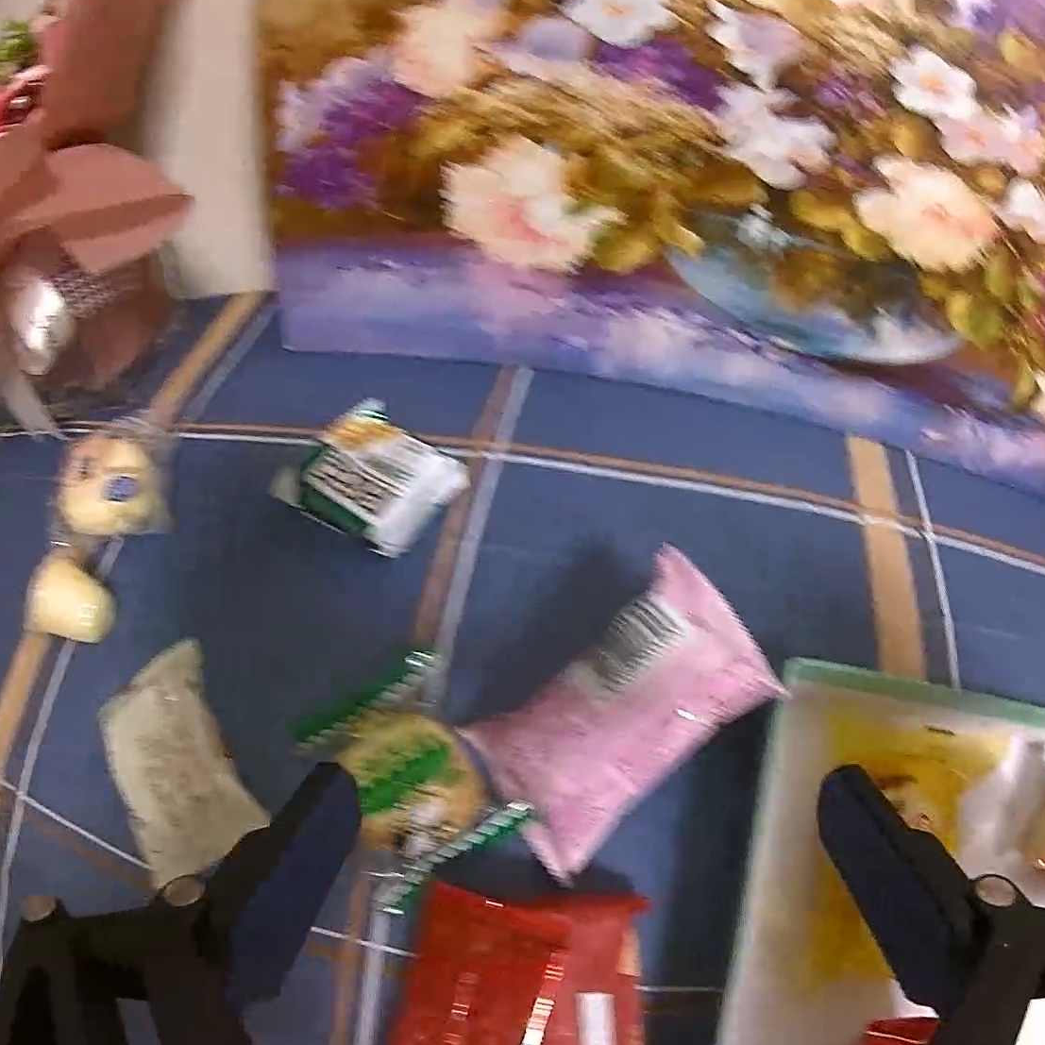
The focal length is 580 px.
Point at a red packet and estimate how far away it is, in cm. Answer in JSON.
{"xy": [484, 975], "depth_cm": 15.2}
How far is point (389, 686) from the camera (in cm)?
20.1
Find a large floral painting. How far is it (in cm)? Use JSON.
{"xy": [946, 209], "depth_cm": 19.5}
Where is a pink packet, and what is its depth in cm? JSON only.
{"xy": [679, 668], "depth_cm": 18.1}
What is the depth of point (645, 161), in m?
0.212
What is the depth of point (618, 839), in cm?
19.9
